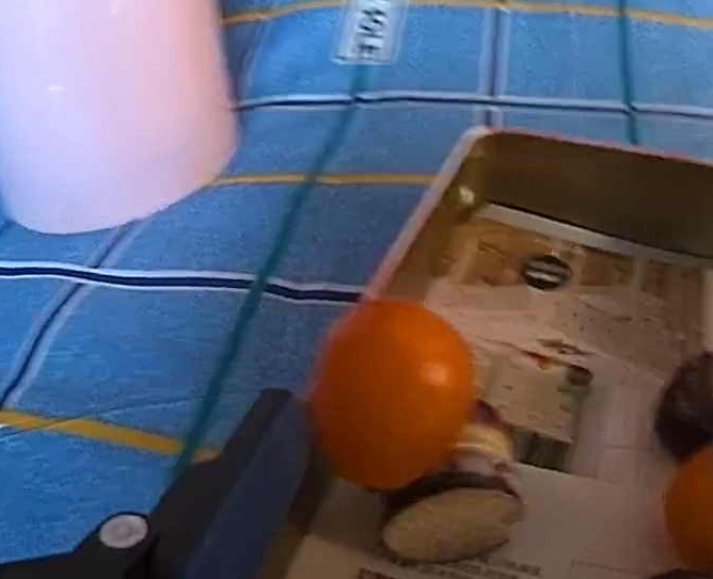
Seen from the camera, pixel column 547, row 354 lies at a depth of 8.1 inches.
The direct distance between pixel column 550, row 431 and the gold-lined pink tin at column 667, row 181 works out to 4.2 inches.
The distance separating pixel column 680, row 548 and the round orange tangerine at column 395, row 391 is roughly 3.2 inches.
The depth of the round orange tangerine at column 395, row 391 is 4.9 inches.
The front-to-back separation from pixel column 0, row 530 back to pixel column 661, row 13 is 7.3 inches.
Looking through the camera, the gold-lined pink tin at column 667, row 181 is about 8.6 inches away.
